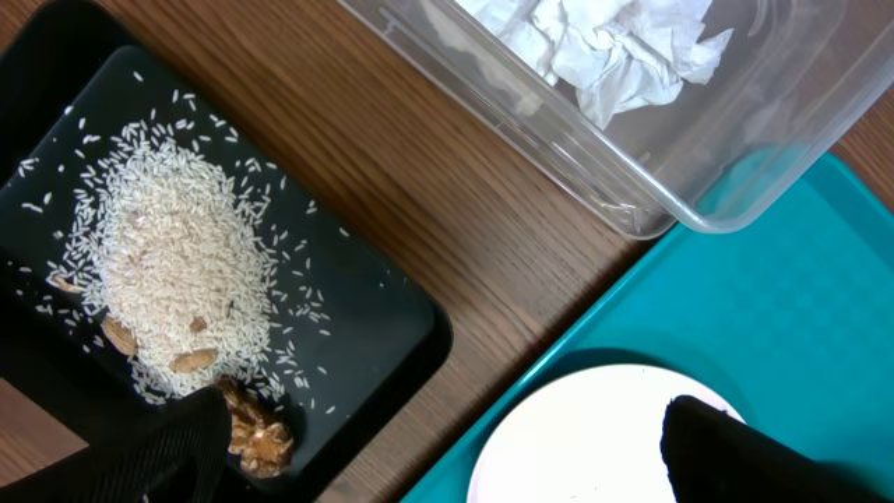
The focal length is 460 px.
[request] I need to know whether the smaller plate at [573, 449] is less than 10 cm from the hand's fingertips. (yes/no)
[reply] no
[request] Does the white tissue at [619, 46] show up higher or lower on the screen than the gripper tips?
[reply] higher
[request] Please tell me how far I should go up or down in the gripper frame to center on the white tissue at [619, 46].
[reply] 6.5 cm up
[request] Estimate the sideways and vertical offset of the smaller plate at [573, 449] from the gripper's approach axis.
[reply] 8.0 cm right, 16.7 cm down
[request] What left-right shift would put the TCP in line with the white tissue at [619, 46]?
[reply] 8.7 cm right
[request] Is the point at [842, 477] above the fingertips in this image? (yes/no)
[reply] no
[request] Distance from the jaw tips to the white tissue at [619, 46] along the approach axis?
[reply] approx. 18.1 cm
